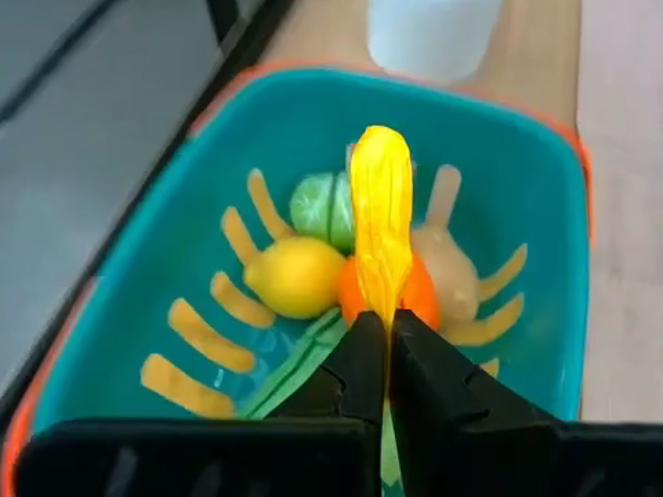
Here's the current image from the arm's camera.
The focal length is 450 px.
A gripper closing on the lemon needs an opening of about 4.4 centimetres.
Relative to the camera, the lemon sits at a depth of 21.9 centimetres.
